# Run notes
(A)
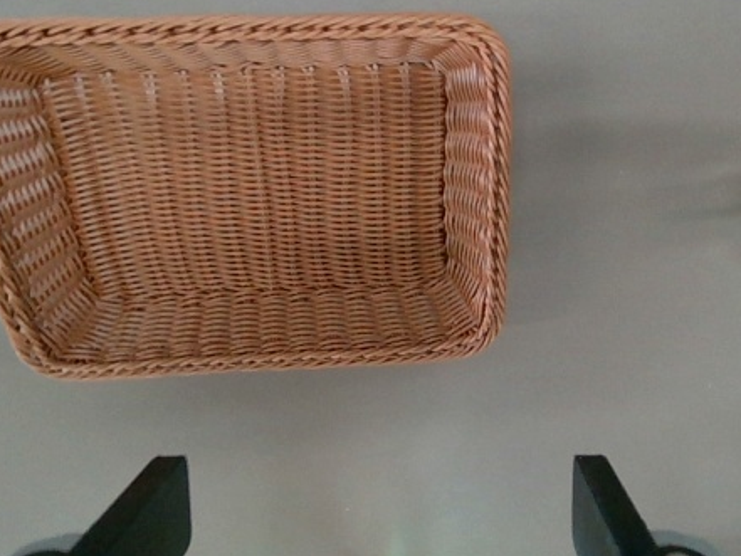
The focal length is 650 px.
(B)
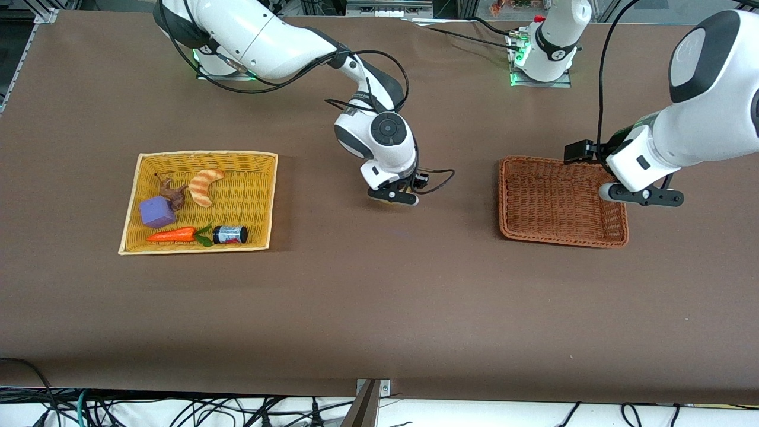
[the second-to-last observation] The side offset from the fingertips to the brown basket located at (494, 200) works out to 0.06 metres to the right.
